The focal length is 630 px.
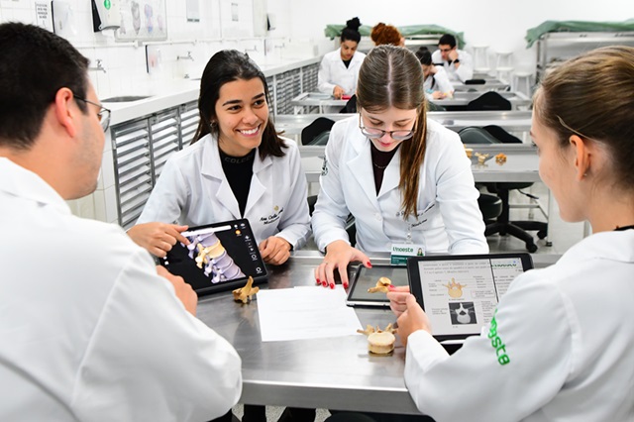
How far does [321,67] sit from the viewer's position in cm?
771

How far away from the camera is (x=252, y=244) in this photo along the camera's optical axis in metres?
1.81

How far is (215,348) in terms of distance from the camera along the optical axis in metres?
1.11

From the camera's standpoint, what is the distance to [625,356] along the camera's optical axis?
3.19 feet

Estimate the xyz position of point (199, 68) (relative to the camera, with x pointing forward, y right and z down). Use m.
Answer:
(6.38, -1.18, -1.43)

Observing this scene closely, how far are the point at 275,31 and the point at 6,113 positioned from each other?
356 inches

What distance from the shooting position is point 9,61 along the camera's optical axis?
1.04 meters

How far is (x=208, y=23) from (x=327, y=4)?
14.9 ft

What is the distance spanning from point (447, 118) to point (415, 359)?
13.0ft

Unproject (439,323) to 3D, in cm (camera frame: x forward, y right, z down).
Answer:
(138, 27, 24)

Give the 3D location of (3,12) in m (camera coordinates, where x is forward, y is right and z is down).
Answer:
(3.03, -1.49, -0.95)

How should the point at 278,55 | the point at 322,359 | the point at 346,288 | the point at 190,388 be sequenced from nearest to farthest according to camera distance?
1. the point at 190,388
2. the point at 322,359
3. the point at 346,288
4. the point at 278,55

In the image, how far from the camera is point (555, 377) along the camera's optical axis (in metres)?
0.98

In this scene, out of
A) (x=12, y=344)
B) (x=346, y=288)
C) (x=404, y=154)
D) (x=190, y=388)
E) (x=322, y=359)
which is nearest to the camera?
(x=12, y=344)

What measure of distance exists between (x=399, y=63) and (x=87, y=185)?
45.8 inches

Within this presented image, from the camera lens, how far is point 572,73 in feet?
3.52

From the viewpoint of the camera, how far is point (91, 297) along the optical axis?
2.97ft

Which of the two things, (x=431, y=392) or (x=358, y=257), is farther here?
(x=358, y=257)

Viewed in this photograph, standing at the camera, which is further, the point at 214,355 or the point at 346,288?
the point at 346,288

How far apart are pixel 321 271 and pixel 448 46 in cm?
760

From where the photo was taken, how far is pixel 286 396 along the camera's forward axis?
1213 mm

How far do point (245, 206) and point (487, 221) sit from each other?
2867 millimetres

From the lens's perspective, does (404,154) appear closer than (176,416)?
No
